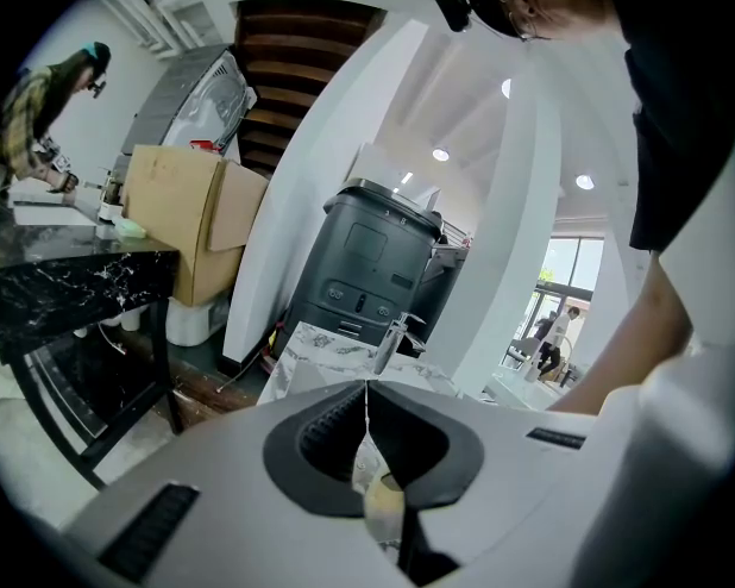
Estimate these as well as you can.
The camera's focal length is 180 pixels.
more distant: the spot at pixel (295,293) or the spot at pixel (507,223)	the spot at pixel (295,293)
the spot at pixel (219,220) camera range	39 centimeters
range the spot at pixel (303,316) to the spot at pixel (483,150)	635 centimeters
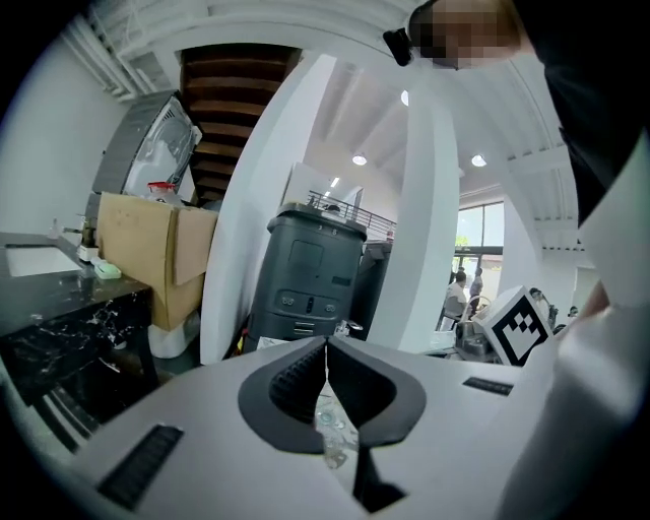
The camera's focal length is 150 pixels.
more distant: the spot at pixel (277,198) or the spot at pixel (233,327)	the spot at pixel (277,198)
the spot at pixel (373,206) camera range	522 centimeters
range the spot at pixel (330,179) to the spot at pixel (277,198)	416 centimeters
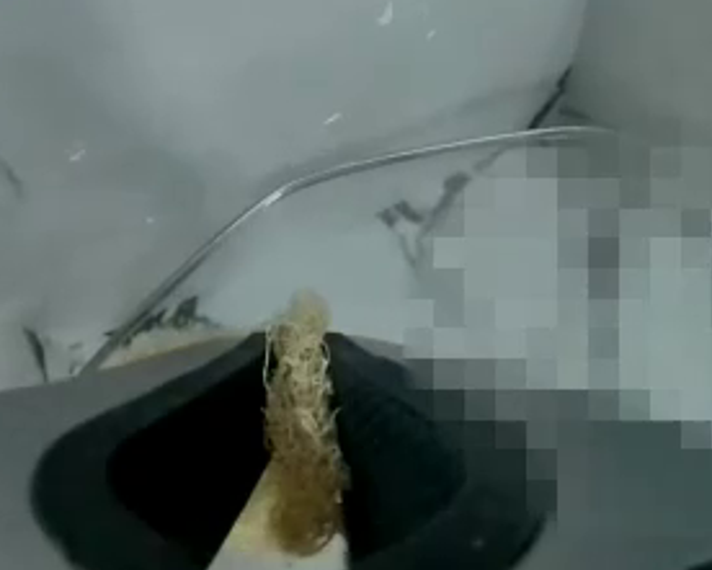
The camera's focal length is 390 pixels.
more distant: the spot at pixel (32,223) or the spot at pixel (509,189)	the spot at pixel (509,189)
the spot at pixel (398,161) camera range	18 centimeters
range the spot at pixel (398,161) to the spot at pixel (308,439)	12 centimeters
